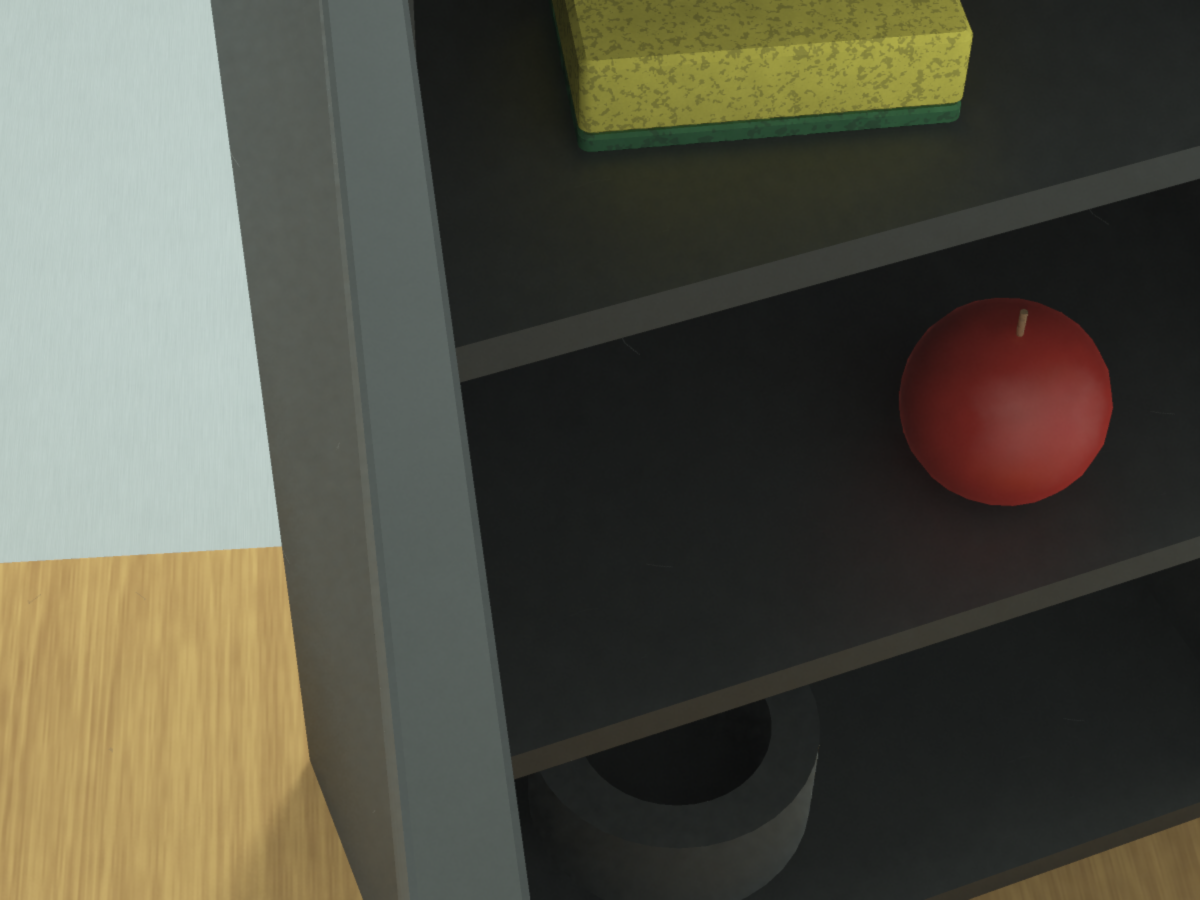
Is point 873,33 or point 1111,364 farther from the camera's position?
point 1111,364

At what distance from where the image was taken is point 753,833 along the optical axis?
894 mm

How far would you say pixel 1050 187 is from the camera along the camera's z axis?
0.643 meters

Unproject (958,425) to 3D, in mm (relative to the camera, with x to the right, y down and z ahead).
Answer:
(117, -8, 775)

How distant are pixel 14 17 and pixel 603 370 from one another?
1.782 meters

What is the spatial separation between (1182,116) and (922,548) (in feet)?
0.641

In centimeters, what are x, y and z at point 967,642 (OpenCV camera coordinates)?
(15.6, 8.2, 101.2)

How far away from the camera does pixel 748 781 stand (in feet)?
2.976

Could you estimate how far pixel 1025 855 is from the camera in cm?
94.3

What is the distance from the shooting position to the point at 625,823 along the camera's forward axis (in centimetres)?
89.4

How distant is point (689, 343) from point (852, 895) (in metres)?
0.232

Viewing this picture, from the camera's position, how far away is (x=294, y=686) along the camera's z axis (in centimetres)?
100.7

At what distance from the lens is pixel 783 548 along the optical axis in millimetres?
801

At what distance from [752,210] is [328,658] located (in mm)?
282

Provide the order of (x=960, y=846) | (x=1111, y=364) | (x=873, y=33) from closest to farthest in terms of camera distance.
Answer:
(x=873, y=33) → (x=1111, y=364) → (x=960, y=846)

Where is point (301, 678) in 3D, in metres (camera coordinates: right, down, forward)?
(-0.117, 0.089, 0.932)

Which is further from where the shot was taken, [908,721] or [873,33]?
[908,721]

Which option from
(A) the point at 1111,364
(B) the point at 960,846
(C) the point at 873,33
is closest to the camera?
(C) the point at 873,33

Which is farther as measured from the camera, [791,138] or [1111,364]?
[1111,364]

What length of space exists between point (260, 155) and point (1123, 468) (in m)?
0.328

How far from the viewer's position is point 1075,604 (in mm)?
1027

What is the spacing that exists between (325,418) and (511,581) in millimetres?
117

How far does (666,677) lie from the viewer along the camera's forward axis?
76.5 cm
